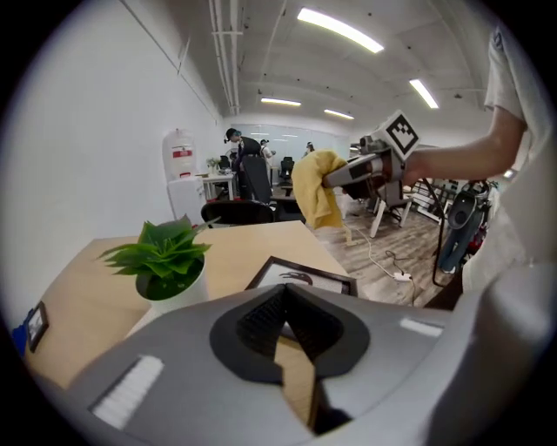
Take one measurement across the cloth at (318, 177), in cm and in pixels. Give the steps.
True span: about 14.7 cm
Edges: (315, 229), (320, 150)
Apparent span = sqrt((320 - 315)^2 + (229 - 150)^2) = 79 px
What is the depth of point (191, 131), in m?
1.023
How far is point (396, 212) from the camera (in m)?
2.235
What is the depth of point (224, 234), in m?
0.407
